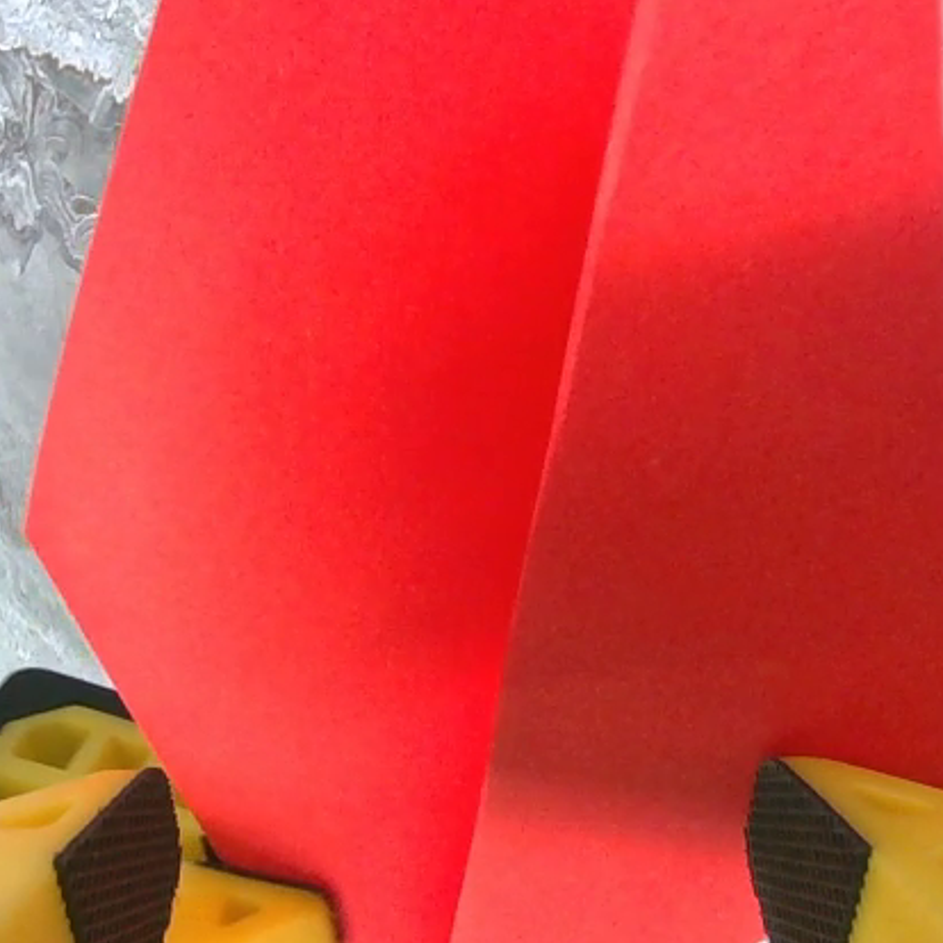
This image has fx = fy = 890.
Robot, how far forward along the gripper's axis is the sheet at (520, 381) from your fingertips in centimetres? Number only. 2.9
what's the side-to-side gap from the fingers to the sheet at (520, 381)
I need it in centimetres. right: 0.7
